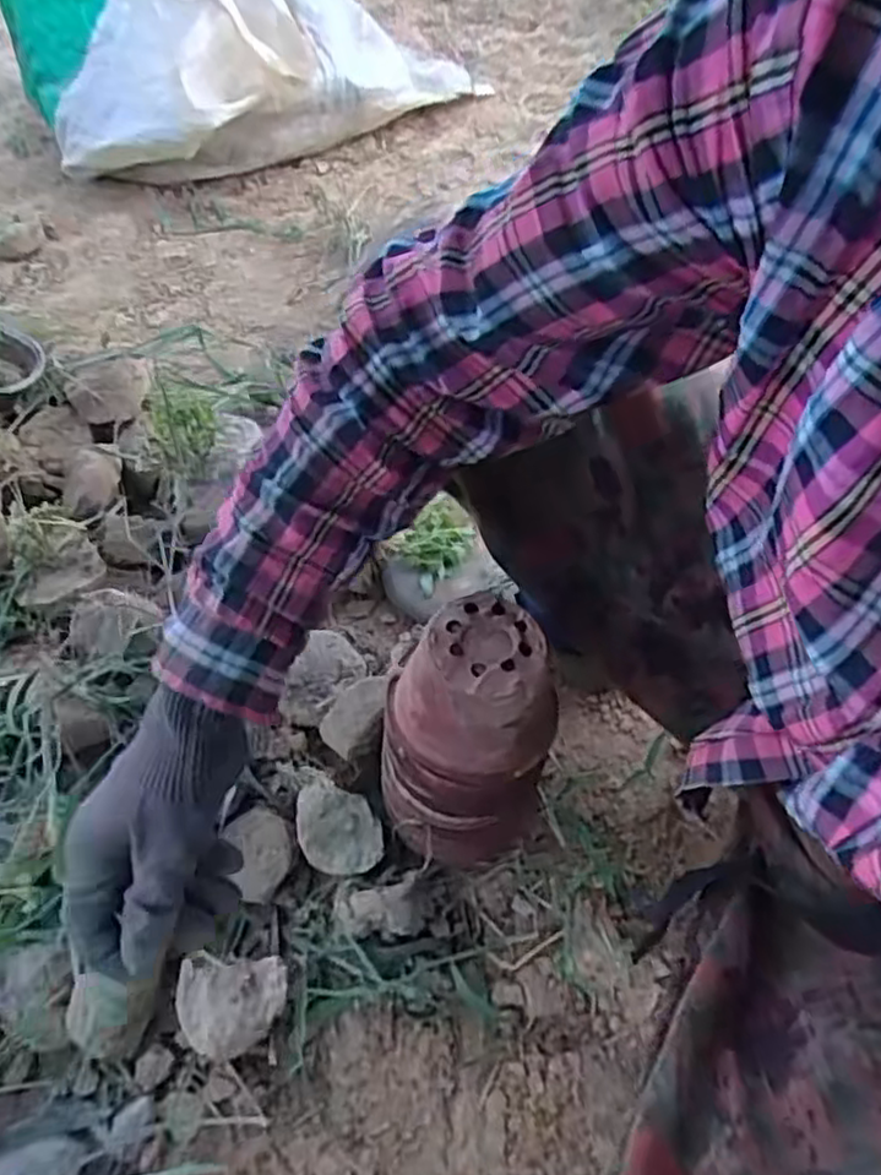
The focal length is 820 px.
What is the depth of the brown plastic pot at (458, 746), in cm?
54.0
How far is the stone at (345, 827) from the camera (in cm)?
57.9
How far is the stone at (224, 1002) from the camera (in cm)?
52.4
